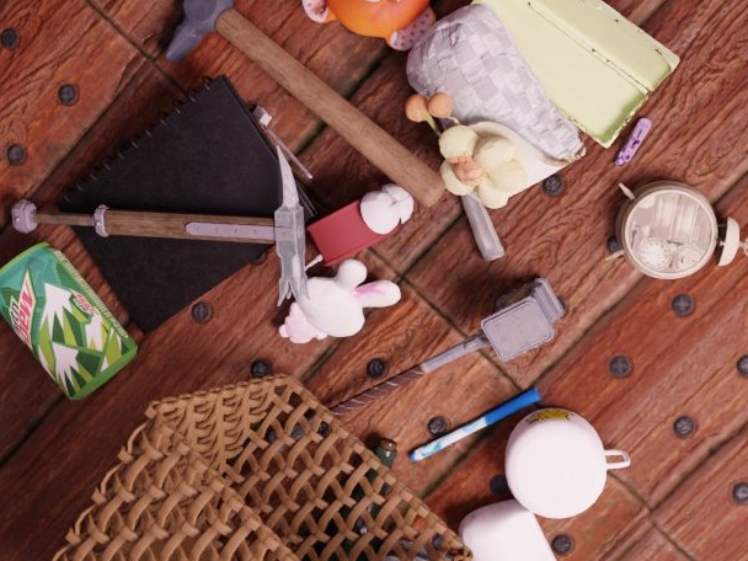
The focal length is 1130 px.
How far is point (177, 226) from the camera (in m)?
1.070
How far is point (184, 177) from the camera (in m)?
1.093
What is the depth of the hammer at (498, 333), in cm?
108.3
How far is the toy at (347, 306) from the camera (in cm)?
109.4
